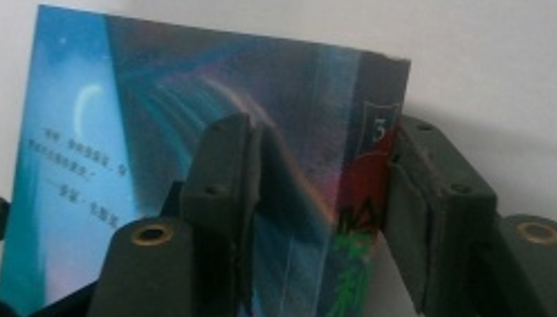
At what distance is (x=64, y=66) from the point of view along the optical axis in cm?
17.5

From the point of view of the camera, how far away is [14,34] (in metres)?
0.284

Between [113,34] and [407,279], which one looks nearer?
[407,279]

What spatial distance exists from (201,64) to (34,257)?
4.67 inches

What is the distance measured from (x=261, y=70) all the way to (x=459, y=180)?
0.145ft

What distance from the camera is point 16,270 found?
19.6 cm

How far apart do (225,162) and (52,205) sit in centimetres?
12.4

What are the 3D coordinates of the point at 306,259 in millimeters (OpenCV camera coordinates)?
(5, 19, 93)

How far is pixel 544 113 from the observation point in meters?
0.117

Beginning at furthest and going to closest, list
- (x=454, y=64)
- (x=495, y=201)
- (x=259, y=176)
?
(x=454, y=64) > (x=259, y=176) > (x=495, y=201)

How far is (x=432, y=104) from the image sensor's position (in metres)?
0.134

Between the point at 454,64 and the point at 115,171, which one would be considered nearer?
the point at 454,64

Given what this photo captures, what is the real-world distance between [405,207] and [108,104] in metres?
0.108

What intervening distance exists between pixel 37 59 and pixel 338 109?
0.486 feet

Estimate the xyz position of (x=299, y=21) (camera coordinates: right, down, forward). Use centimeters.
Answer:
(0.7, -4.6, 16.0)

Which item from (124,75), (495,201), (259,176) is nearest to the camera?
(495,201)

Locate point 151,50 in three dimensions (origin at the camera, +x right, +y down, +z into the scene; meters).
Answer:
(-0.037, -0.031, 0.138)

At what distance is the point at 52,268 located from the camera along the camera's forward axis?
0.179 metres

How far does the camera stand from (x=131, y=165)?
0.147 meters

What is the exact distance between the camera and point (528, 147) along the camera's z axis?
12.0 cm

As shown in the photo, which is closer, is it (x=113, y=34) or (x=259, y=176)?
(x=259, y=176)

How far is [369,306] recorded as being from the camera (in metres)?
0.146

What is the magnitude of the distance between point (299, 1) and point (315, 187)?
9.1cm
